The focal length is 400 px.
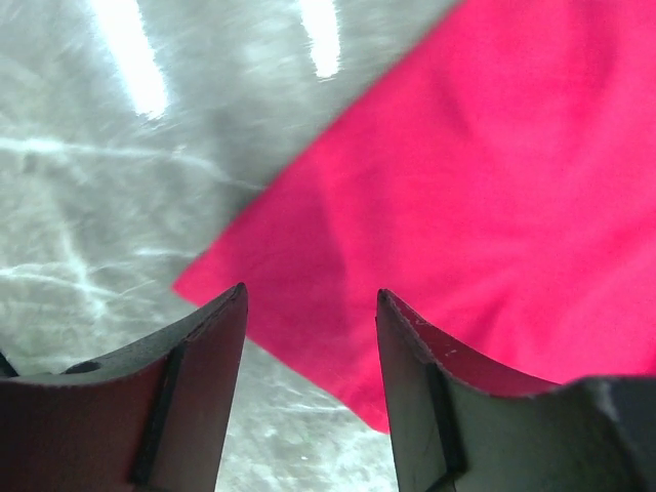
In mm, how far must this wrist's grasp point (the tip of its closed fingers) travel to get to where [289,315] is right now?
60

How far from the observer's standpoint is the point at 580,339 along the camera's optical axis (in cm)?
24.9

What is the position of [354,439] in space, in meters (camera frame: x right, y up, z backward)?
(0.018, -0.123, -0.258)

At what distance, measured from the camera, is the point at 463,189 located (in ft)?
0.620

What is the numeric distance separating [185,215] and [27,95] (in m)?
0.070

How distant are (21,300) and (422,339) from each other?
180 mm

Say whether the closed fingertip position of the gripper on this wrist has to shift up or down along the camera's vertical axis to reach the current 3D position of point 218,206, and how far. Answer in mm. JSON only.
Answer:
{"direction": "up", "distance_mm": 36}

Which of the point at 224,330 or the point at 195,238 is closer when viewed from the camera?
the point at 224,330

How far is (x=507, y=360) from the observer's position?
238mm

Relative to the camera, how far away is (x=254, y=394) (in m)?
0.226

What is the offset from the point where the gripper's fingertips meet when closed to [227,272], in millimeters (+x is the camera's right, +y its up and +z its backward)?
(-41, 7, -39)

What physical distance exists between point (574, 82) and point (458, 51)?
0.057m

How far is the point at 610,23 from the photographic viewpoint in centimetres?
16.4

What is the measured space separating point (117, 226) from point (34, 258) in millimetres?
39

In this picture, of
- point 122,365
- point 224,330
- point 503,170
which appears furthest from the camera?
point 503,170

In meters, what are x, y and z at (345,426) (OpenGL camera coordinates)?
(0.012, -0.112, -0.251)

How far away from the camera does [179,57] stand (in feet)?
0.484

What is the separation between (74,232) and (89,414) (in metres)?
0.141

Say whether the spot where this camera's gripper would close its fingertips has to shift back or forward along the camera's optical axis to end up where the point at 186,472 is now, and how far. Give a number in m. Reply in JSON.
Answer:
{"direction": "back", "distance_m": 0.060}

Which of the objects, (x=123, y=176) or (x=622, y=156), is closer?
(x=123, y=176)

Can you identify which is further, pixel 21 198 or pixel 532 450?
pixel 21 198

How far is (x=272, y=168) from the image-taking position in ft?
0.562

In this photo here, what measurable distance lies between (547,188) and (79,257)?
0.222 meters

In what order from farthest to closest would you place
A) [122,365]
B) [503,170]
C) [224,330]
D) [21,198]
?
[503,170], [21,198], [224,330], [122,365]

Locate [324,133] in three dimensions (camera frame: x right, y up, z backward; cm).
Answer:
(-0.1, 4.8, -16.8)

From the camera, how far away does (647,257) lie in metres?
0.230

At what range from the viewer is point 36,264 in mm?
172
